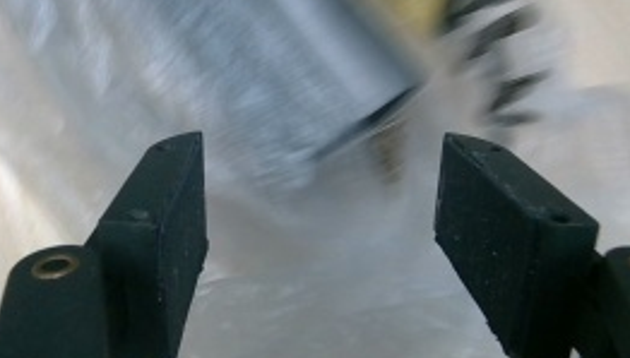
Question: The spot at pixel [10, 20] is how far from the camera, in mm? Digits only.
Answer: 189

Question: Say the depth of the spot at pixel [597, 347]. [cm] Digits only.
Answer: 7.2

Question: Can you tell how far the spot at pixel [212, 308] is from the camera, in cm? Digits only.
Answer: 17.7

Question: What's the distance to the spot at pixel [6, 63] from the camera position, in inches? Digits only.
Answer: 7.3

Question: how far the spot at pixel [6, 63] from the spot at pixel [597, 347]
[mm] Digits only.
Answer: 202

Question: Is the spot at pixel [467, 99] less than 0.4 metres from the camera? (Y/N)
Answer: Y.

